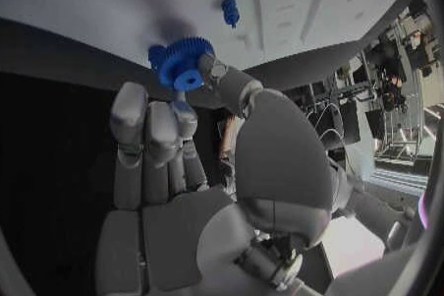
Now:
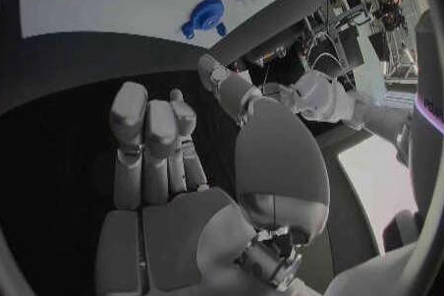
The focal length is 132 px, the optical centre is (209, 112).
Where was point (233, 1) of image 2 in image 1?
[231, 39]
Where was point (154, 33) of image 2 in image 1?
[108, 48]
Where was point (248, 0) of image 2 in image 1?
[254, 43]
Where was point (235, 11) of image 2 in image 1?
[233, 53]
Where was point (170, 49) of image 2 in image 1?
[140, 74]
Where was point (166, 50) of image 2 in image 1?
[134, 74]
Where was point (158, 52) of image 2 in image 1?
[123, 73]
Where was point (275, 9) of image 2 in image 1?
[285, 66]
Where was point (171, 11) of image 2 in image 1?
[127, 22]
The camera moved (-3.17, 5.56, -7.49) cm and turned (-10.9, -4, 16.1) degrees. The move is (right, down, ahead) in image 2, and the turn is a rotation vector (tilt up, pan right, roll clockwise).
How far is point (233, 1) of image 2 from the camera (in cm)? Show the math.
Match in image 1: (231, 39)
Lens distortion: too large to triangulate
Depth ≈ 21.1 cm
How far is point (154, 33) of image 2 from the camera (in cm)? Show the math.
Match in image 1: (108, 48)
Lens distortion: too large to triangulate
Depth ≈ 19.1 cm
